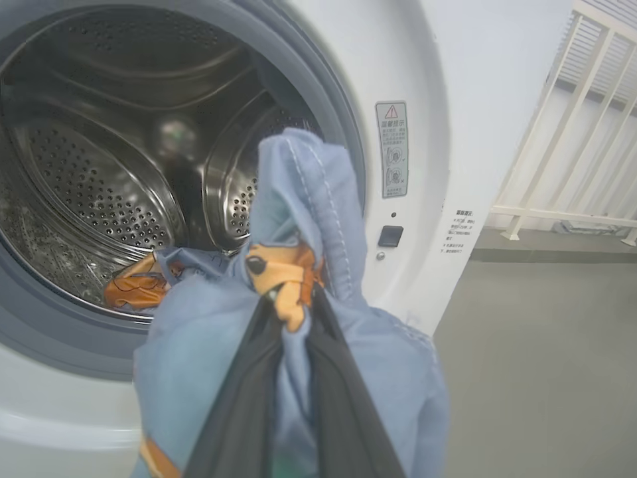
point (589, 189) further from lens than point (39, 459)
Yes

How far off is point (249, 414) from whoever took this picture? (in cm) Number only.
6.0

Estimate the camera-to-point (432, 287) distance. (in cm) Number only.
34.9

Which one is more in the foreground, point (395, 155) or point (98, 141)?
point (395, 155)

